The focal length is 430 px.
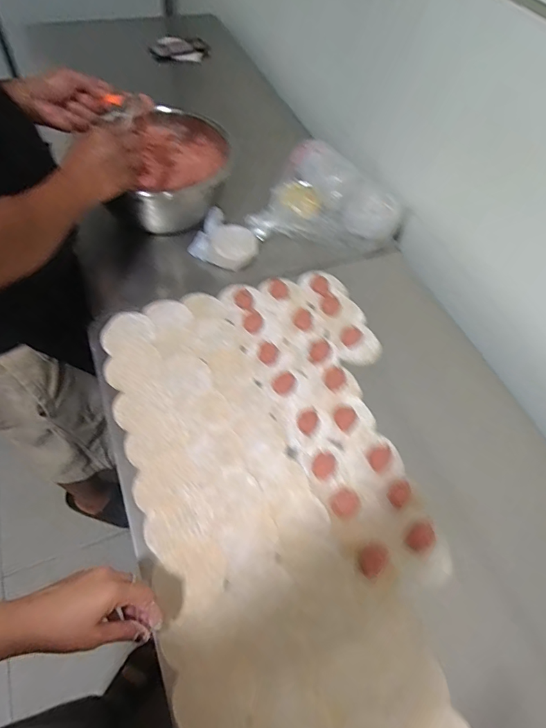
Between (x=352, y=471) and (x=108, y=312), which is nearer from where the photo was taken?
(x=352, y=471)

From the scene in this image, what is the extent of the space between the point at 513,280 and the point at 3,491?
1577mm

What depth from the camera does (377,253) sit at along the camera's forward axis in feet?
2.803

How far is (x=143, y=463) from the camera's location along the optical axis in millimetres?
591

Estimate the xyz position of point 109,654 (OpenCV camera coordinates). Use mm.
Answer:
(-399, 708, 1055)

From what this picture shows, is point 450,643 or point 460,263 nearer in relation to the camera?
point 450,643

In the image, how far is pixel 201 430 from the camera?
0.623 m

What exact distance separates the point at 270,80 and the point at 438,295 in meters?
0.799

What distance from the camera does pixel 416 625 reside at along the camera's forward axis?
50.3 cm

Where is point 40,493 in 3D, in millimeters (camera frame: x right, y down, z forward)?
(-712, 396, 1328)

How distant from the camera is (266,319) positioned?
0.741 metres

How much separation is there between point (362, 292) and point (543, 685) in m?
0.660

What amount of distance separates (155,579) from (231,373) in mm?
301

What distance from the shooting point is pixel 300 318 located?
75.0cm

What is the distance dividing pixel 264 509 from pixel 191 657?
179 millimetres

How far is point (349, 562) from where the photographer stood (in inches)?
21.18

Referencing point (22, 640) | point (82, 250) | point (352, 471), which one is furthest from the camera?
point (82, 250)

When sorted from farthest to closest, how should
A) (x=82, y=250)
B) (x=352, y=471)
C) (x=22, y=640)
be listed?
(x=82, y=250)
(x=352, y=471)
(x=22, y=640)

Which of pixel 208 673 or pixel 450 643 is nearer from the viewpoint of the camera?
pixel 208 673

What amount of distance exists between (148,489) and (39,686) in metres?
0.791

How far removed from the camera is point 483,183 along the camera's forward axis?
788 mm

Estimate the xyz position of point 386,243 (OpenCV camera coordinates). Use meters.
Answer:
(0.225, -0.238, 0.857)

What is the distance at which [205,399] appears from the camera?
2.140 feet
